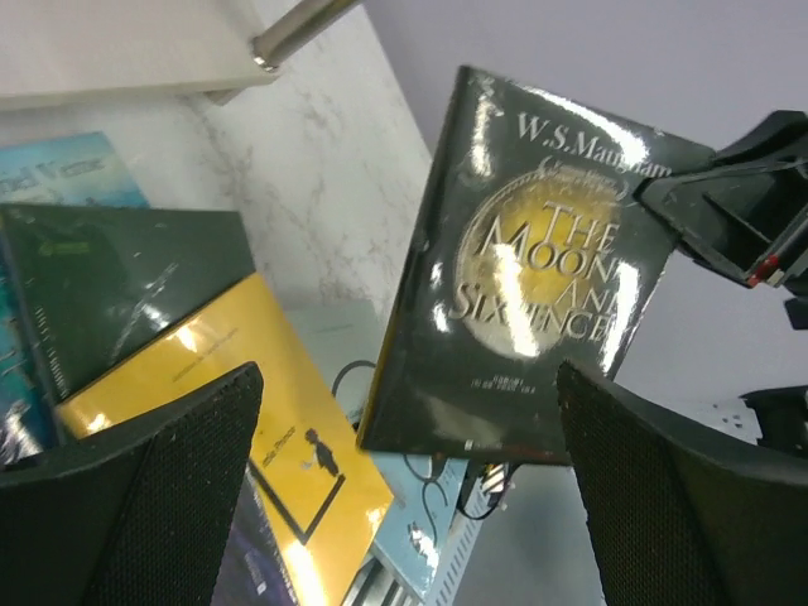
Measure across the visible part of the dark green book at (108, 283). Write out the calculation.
Actual size ≈ 14.7 cm
Edges: (19, 307), (247, 248)
Apparent size = √((247 − 19)² + (307 − 248)²) = 236 px
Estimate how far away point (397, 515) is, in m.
0.427
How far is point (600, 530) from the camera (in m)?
0.112
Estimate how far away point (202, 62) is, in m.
0.341
